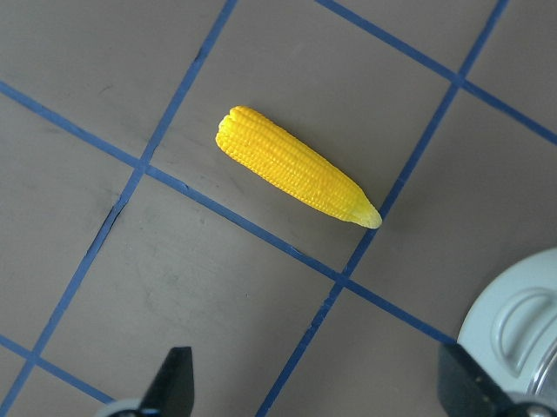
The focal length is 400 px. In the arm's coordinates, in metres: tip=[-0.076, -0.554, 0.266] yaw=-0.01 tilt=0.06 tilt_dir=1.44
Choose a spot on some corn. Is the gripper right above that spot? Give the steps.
Corn: at (248, 136)
Going straight down, the gripper lands at: (291, 253)
Gap right in the picture ≈ -0.040 m
Gap up in the picture ≈ 0.116 m
Picture right, in the arm's axes = (cos(yaw), sin(yaw)) = (cos(-0.01), sin(-0.01)) = (1.000, -0.010)
Picture up, in the arm's axes = (-sin(yaw), cos(yaw)) = (0.010, 1.000)
Move = gap right × picture right + gap up × picture up = -0.040 × (1.000, -0.010) + 0.116 × (0.010, 1.000) = (-0.039, 0.116) m
Goal = tip + move = (-0.076, -0.554) + (-0.039, 0.116) = (-0.115, -0.438) m
Length of the move = √((-0.039)² + 0.116²) = 0.122 m
Lined up (within 0.02 m)? 0.122 ≥ 0.02, so no
